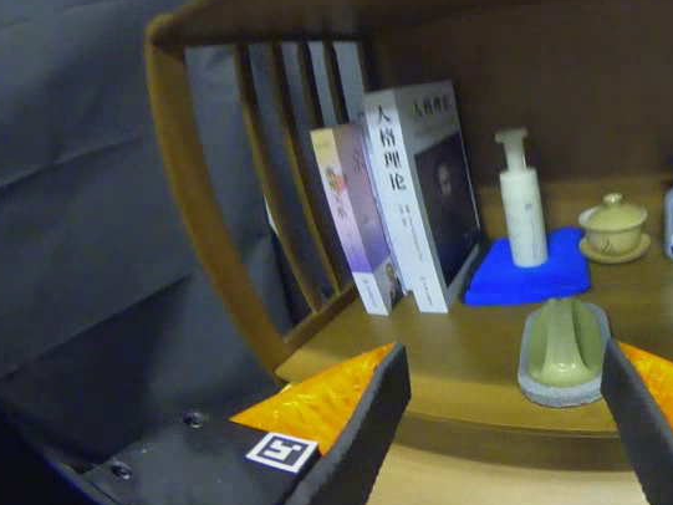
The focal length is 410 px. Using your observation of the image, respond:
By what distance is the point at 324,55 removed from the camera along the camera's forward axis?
47.5 cm

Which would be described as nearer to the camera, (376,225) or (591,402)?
(591,402)

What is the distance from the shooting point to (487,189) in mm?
518

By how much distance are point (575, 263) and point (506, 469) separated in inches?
10.67

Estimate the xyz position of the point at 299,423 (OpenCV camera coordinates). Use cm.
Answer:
(-1.5, 5.4, 10.5)

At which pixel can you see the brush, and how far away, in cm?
[564, 348], 24.9 cm

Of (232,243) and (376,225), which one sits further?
(376,225)

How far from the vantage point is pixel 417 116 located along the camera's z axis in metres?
0.378

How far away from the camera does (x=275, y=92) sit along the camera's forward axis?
0.416 meters

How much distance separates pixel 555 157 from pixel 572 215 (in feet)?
0.312

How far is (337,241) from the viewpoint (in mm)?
501

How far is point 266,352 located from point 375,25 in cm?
44.6

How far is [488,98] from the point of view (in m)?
0.463

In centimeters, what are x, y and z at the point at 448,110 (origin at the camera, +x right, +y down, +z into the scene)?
(12.5, -19.2, 44.1)

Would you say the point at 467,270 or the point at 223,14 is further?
the point at 467,270

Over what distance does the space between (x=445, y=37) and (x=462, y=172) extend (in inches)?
8.43

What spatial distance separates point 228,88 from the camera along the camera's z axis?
888mm

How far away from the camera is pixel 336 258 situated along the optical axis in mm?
499
